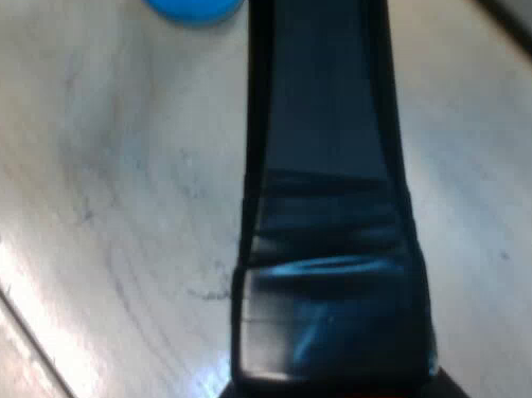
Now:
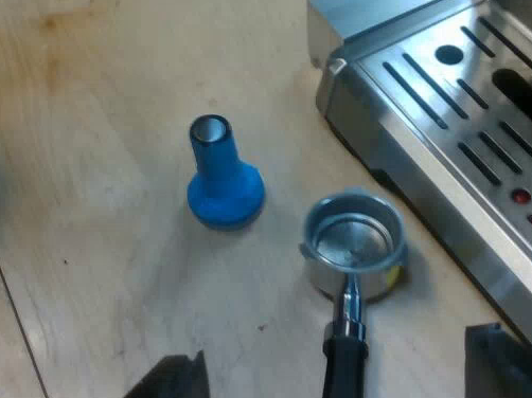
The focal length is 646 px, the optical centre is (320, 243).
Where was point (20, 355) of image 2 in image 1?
out of view
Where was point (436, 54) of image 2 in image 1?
out of view
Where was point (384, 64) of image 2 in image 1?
out of view
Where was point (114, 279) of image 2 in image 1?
[53, 113]
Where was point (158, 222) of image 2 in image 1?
[97, 21]
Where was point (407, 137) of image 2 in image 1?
out of view
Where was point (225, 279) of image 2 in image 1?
[211, 102]
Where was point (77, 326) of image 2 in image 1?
[15, 184]
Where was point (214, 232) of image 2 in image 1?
[182, 31]
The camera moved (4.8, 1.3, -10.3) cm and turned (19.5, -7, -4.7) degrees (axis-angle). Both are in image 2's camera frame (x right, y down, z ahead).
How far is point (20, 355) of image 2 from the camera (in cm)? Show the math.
Match in image 1: out of view, so can't triangulate
Depth by eye ≈ 37.9 cm
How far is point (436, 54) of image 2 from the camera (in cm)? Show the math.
Match in image 1: out of view, so can't triangulate
Depth by eye ≈ 42.9 cm
